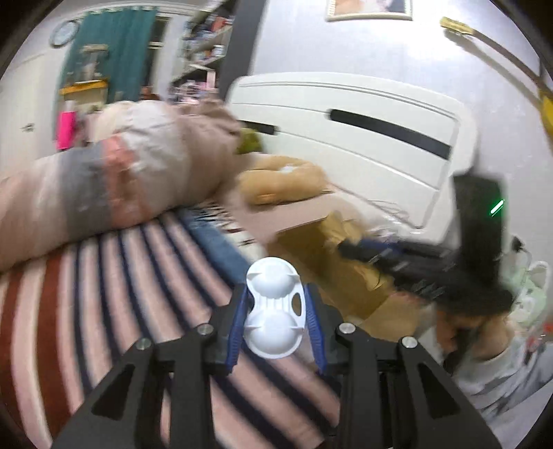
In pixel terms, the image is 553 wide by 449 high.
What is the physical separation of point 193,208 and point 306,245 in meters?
0.504

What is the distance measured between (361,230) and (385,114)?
0.563m

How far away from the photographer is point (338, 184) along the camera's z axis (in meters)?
0.830

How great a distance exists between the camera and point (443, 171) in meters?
0.518

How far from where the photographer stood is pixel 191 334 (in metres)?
0.075

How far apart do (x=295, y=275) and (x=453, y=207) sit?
0.702 metres

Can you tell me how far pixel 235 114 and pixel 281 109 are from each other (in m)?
0.432

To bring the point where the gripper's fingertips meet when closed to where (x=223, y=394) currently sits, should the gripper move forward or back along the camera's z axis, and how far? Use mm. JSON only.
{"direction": "forward", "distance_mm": 96}

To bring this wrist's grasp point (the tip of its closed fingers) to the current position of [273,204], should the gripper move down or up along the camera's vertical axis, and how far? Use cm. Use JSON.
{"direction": "up", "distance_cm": 12.0}

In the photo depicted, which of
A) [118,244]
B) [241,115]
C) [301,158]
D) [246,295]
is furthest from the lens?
[241,115]

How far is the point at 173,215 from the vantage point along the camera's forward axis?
25.19 inches

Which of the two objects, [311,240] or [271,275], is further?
[311,240]

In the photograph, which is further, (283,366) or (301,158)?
(301,158)

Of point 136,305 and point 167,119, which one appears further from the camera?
point 167,119

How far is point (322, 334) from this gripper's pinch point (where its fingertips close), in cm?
5.5

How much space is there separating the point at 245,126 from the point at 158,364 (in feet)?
4.437

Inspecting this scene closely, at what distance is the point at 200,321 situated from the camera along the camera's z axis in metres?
0.333

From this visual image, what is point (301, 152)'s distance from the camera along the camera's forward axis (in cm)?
93.7

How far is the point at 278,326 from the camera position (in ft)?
0.332

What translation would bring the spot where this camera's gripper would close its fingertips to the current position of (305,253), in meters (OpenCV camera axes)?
(0.051, -0.001, 0.224)

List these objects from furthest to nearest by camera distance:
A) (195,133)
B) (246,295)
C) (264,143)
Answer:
(264,143) > (195,133) > (246,295)

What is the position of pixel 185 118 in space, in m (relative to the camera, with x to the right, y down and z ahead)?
(-0.266, -0.338, 0.518)

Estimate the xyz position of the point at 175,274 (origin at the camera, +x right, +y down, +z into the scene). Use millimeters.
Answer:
(-218, 90, 418)

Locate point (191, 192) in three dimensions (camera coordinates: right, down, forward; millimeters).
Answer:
(-273, -133, 642)

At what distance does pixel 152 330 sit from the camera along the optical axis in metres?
0.288

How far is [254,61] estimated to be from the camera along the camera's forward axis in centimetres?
122.9

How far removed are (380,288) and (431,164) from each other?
20.94 inches
